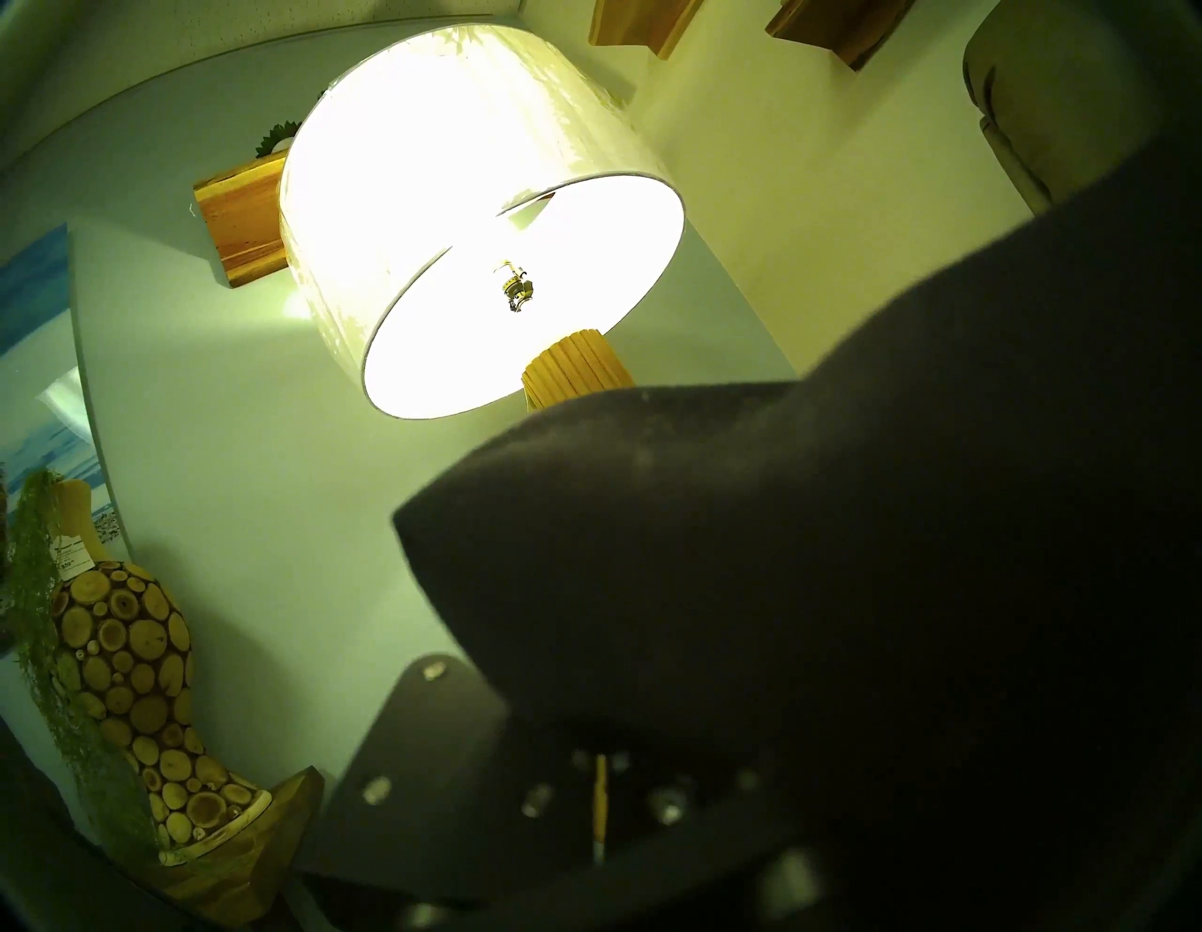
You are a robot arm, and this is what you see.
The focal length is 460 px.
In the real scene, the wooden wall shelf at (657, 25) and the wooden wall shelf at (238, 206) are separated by 109.2 cm, point to point.
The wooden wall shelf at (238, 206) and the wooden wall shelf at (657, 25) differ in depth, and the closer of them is the wooden wall shelf at (238, 206).
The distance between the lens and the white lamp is 36.2 cm.
